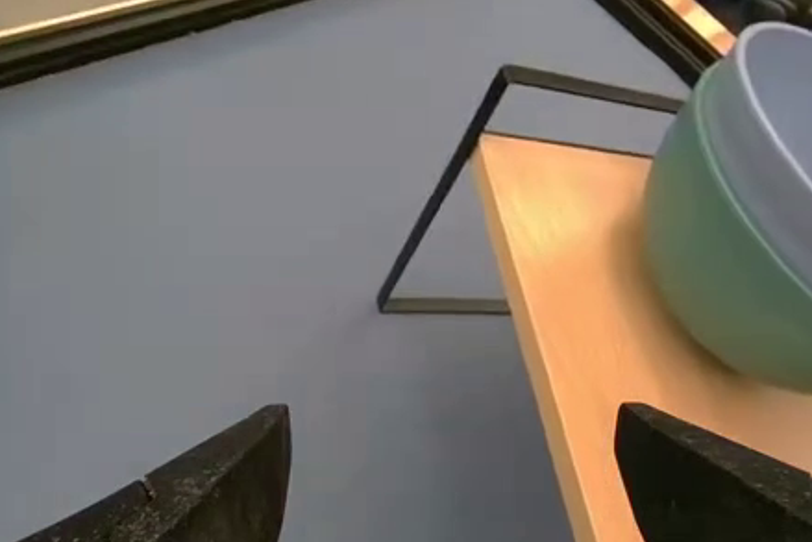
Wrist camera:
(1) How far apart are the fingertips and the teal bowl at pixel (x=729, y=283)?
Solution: My estimate: 14.5 cm.
